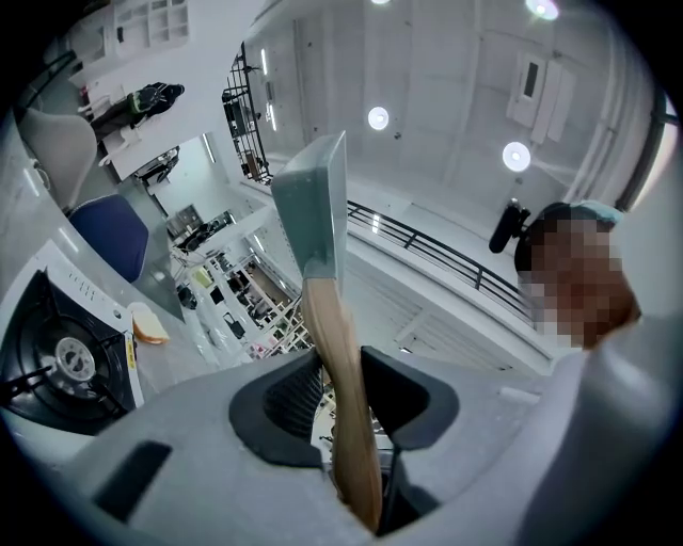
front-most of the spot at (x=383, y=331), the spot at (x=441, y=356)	spot at (x=441, y=356)
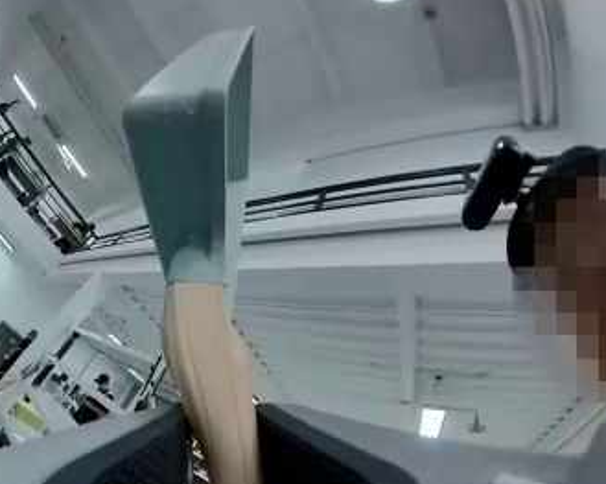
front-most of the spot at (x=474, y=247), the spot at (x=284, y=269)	spot at (x=474, y=247)
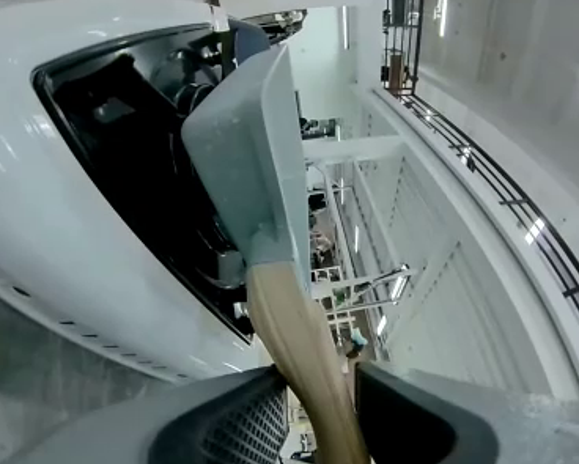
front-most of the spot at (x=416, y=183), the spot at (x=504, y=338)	spot at (x=504, y=338)
